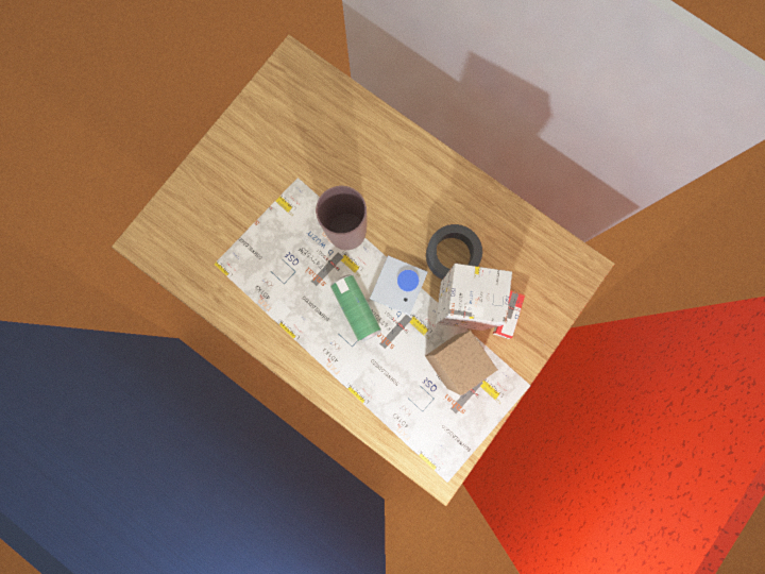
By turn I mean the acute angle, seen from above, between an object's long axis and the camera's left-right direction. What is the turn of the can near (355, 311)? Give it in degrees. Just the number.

62

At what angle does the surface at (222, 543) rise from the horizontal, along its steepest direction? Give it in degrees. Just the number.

90

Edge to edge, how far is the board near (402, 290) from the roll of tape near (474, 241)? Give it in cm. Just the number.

1

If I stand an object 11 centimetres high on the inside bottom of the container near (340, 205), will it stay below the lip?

Yes.

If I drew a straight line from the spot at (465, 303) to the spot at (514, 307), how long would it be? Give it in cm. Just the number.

22

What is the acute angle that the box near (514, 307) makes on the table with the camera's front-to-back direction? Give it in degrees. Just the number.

19

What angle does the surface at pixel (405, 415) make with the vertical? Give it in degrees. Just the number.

90

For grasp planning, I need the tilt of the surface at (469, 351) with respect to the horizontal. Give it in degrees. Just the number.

0

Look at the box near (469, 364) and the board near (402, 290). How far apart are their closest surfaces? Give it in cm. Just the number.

9

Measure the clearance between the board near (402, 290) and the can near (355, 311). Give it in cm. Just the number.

1

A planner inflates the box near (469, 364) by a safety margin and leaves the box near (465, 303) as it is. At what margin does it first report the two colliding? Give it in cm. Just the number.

2

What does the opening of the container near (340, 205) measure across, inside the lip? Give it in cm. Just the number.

9

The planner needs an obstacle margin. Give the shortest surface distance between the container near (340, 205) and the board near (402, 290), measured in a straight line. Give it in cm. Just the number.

6

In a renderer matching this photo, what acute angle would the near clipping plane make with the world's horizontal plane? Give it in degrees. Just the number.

8

